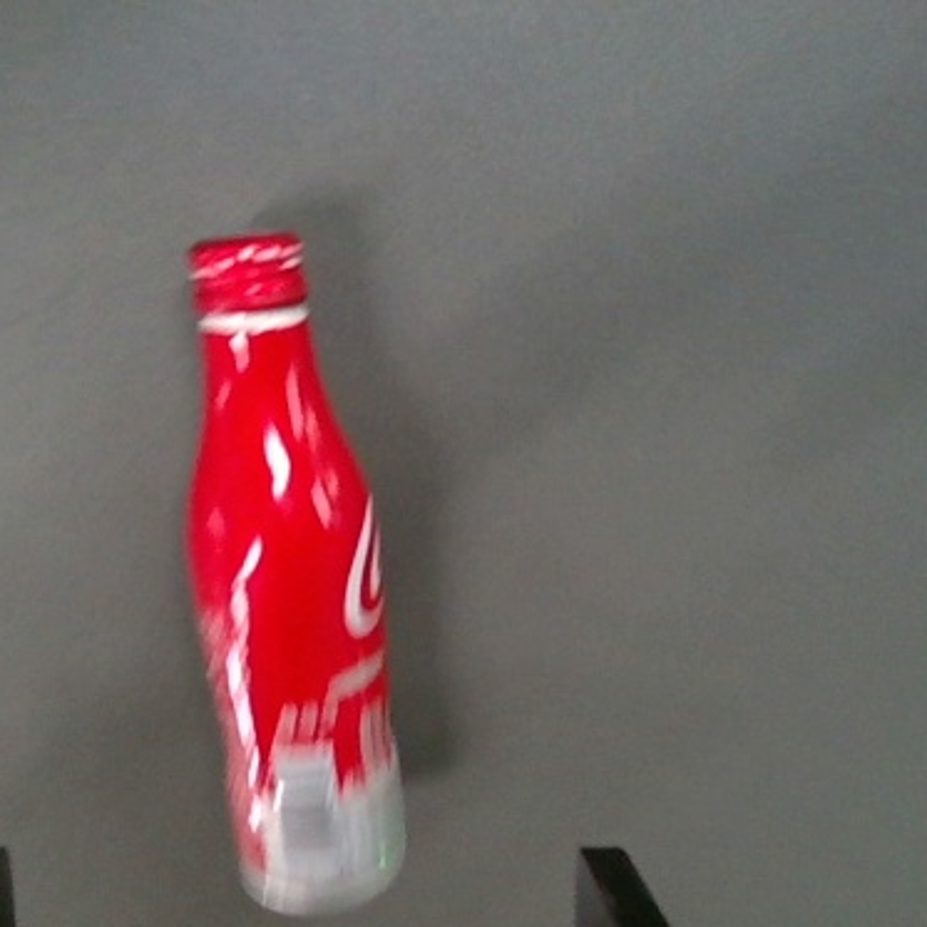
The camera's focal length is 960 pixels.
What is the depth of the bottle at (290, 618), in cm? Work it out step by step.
Actual size ≈ 18.5 cm
Edges: (256, 237), (317, 913)
Size in the image = √((317 - 256)² + (913 - 237)²) = 679 px
Distance = focal length × actual size / size in the image = 960 × 18.5 / 679 = 26.2 cm
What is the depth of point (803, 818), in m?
0.326
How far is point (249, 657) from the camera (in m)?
0.246
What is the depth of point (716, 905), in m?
0.336
